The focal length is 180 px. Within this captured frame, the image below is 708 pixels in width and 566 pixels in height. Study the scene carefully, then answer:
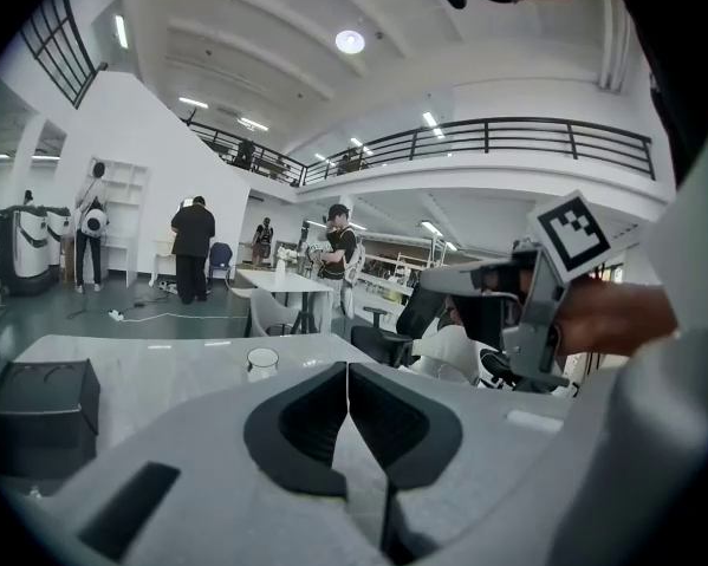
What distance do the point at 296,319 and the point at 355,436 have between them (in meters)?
1.000

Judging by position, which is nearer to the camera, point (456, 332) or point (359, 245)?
point (456, 332)

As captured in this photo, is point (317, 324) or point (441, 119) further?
point (441, 119)

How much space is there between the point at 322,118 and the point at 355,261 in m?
6.005

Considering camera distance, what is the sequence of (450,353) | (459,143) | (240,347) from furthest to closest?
(459,143), (450,353), (240,347)

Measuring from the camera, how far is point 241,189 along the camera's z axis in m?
2.840

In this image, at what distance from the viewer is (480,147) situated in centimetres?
194.3

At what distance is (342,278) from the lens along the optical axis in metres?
1.784

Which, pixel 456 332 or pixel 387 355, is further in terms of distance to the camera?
pixel 387 355

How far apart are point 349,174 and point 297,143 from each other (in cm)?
427.2

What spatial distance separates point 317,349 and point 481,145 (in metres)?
3.464

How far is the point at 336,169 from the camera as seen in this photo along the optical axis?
4.538 metres

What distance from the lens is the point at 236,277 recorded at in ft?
11.667

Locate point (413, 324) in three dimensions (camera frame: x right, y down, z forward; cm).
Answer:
(50.5, 35.6, 147.2)

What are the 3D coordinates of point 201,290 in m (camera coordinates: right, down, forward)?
(-2.254, 0.131, 2.138)

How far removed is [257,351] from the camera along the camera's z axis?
0.404 m

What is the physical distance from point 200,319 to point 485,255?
8.226 meters

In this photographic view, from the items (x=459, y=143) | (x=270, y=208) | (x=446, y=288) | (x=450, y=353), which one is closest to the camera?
(x=446, y=288)

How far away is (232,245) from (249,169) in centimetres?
274.2

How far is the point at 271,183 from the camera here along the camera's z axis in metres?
4.332

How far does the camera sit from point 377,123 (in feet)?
14.540

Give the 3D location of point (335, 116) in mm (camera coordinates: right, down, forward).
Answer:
(-536, -5100, 4154)

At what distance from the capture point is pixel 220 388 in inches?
13.57
